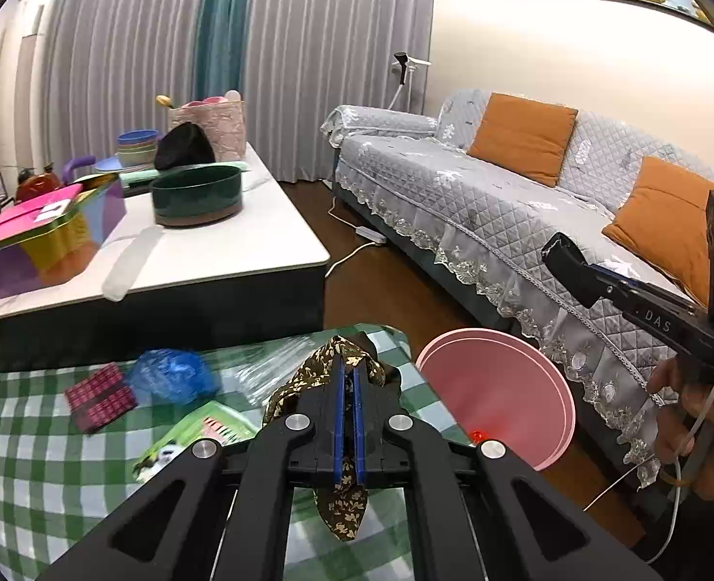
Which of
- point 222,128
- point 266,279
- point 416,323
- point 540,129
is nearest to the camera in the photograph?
point 266,279

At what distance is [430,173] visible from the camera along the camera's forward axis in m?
0.90

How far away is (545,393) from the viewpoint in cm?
38.5

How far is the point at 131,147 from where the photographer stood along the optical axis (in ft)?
1.72

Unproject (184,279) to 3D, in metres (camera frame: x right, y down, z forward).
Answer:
(-0.166, -0.010, 0.253)

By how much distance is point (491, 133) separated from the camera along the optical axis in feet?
3.93

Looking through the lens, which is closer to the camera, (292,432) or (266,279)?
(292,432)

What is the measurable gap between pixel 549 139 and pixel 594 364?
100.4 cm

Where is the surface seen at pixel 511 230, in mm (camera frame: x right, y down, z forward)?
(379, -145, 652)

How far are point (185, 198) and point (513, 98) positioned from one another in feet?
4.89

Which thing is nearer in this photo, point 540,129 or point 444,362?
point 444,362

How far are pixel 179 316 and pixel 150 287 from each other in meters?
0.04

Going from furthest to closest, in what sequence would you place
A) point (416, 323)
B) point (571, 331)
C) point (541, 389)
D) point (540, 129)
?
point (540, 129)
point (416, 323)
point (571, 331)
point (541, 389)

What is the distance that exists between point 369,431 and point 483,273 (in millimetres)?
763

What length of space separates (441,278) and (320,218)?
0.81m

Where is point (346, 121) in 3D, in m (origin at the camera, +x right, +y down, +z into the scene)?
(-0.051, -0.925, 1.449)

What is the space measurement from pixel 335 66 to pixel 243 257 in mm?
2080

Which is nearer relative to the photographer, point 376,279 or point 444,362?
point 444,362

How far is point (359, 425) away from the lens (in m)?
0.08

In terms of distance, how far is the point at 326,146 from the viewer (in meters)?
2.02

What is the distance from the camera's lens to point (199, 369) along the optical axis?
0.25 m

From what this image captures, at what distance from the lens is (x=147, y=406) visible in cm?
23.4

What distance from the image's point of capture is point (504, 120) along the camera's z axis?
3.715ft
